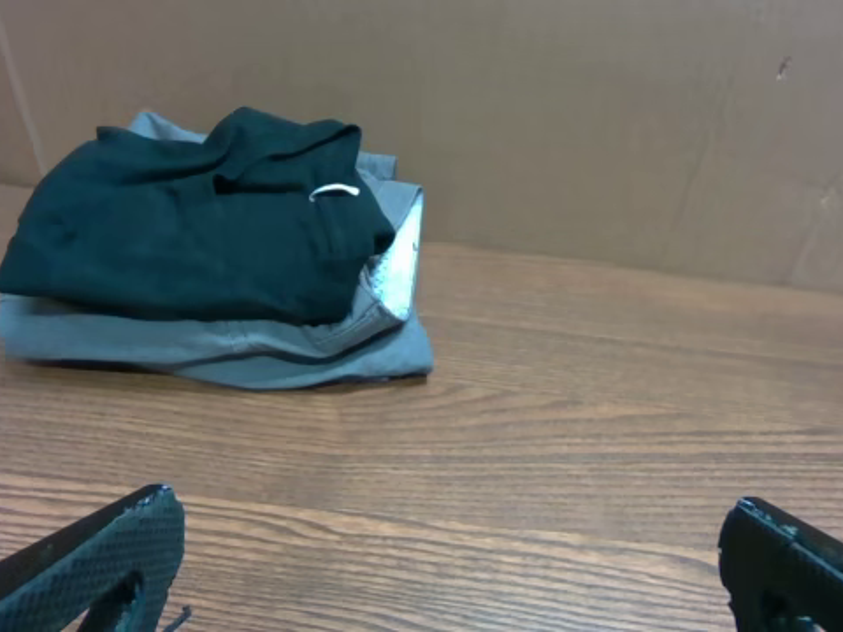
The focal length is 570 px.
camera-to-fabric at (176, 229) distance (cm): 35.6
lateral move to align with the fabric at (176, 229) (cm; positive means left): 17.5
